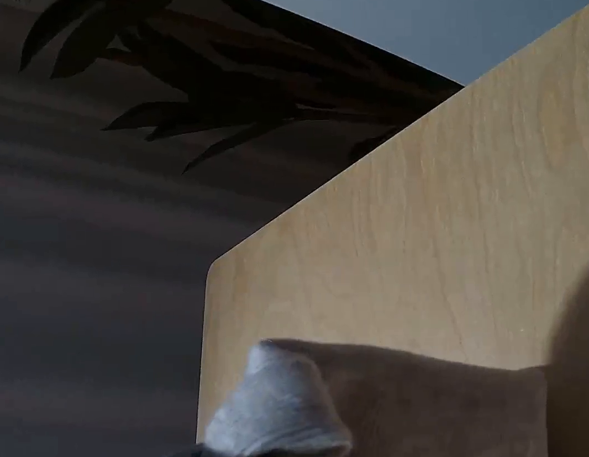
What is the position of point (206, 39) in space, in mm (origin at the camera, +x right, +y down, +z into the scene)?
(-146, -331, 944)

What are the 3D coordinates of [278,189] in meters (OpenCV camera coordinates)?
(-0.030, -0.093, 1.239)

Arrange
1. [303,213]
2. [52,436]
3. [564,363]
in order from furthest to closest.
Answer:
[52,436] > [303,213] > [564,363]

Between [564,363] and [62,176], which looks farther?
[62,176]

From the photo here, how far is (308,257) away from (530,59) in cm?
18.5

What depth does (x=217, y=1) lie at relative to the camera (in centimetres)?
91.9

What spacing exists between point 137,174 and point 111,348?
35.7cm

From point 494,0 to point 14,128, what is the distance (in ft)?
2.797

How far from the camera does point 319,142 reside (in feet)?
4.395

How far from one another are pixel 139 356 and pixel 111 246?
0.716ft

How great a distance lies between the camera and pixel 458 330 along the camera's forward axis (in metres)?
0.249

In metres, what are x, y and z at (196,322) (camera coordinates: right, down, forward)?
(-0.186, 0.181, 1.039)

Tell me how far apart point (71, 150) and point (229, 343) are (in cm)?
72.2

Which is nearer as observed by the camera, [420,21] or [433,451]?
[433,451]

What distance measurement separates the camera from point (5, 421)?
2.634 feet

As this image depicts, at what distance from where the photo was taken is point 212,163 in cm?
116.6

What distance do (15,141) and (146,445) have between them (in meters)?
0.625

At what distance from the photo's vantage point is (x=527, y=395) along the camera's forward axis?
0.184 m

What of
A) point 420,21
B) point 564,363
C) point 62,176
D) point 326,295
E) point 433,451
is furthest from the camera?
point 62,176

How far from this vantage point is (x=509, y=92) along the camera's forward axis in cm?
25.6

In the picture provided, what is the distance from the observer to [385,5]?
51.8 cm

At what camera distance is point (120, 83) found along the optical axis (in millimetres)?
1117

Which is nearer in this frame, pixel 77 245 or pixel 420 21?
pixel 420 21
